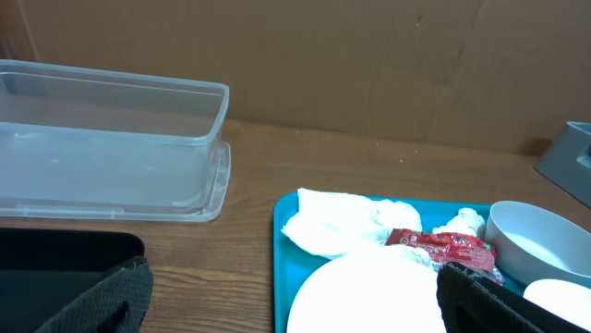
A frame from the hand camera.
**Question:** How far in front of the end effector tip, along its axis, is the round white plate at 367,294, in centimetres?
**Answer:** I'd say 12.7 cm.

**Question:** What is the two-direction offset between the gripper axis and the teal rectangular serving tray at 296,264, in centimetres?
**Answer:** You'd move 0.1 cm to the right and 15.0 cm down.

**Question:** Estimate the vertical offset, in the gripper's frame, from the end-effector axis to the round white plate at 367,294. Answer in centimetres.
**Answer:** The TCP, moving up or down in gripper coordinates to center on the round white plate at 367,294, needs to go 15.6 cm down.

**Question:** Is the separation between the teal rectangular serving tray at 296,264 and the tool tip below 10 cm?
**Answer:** no

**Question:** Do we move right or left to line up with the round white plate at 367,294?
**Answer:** The answer is right.

